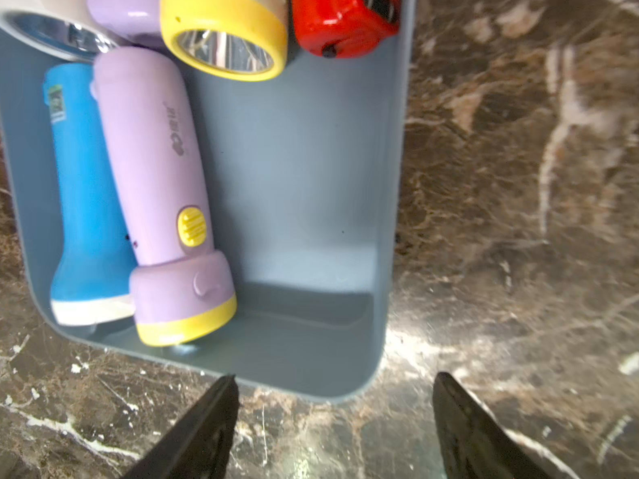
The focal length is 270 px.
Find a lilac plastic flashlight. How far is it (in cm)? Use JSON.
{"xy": [182, 292], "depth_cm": 12.5}
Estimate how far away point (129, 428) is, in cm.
21.2
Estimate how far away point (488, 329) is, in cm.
13.4
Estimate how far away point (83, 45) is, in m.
0.129
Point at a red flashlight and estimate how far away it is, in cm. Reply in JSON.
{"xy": [342, 22], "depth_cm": 9.2}
